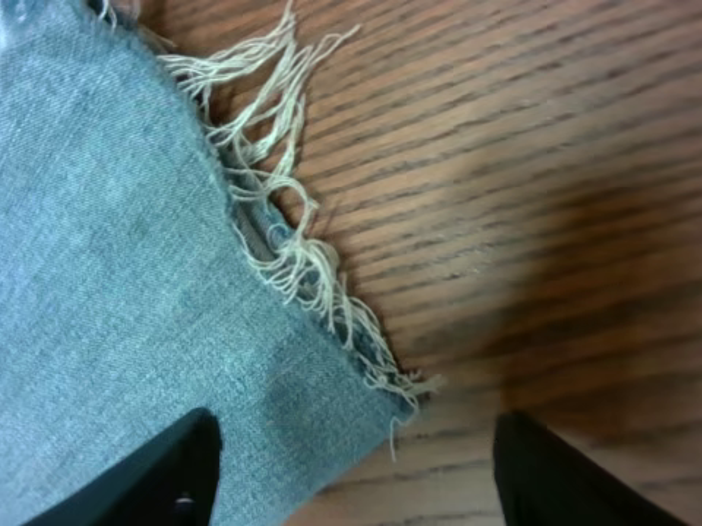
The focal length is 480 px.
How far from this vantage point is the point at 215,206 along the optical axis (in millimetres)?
124

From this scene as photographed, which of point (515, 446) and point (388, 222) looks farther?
point (388, 222)

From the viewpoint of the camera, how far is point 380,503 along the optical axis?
11.9 centimetres

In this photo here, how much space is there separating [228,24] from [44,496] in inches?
6.50

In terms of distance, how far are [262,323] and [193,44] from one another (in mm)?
74

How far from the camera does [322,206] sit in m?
0.115

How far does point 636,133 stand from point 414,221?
0.047 m

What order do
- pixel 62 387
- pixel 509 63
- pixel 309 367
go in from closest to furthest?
pixel 509 63, pixel 309 367, pixel 62 387

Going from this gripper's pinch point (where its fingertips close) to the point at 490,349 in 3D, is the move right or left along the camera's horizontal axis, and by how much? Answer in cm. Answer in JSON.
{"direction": "right", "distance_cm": 3.0}

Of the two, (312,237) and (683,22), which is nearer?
(683,22)

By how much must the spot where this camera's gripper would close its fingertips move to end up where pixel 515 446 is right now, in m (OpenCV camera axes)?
(0.029, -0.002, -0.011)

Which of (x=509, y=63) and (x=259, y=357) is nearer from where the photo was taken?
(x=509, y=63)

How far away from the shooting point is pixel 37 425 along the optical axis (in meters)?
0.161

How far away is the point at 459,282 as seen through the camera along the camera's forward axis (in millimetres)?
106

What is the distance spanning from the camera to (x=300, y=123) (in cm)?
11.4

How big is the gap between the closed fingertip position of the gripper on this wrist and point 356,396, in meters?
0.020

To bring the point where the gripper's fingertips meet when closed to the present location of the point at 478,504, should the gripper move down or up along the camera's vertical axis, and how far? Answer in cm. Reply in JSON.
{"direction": "down", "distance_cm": 2.2}

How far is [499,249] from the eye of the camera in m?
0.102

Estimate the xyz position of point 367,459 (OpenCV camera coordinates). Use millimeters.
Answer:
(4, 49, 119)

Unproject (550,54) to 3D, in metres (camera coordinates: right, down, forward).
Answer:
(0.040, -0.042, 0.094)

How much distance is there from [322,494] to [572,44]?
0.121 meters

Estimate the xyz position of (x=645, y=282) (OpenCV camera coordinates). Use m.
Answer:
(0.059, 0.004, 0.093)

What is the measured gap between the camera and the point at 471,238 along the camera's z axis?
4.08 inches

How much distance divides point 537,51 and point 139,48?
9.8 cm

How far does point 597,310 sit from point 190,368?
10.4 centimetres

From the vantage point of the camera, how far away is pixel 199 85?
12.1cm

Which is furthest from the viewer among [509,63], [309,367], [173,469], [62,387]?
[62,387]
